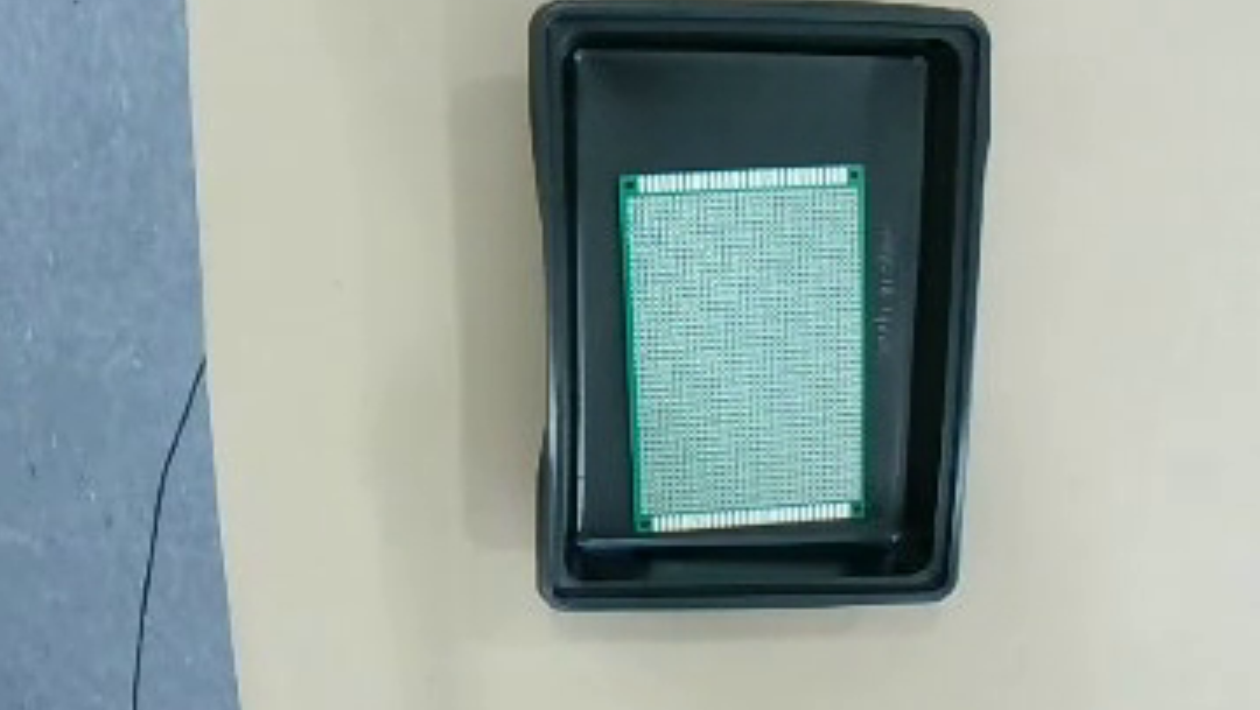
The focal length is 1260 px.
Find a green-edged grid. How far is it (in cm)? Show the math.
Position in the image: (747, 355)
Endpoints: (740, 169), (755, 525)
Span in pixels = √((755 - 740)² + (525 - 169)²) = 356 px
Actual span ≈ 12.0 cm
Distance from the camera = focal length · actual span / span in pixels = 1260 · 12.0 / 356 = 42.5 cm
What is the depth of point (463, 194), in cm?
39.5
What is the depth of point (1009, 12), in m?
0.375
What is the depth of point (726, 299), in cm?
40.1
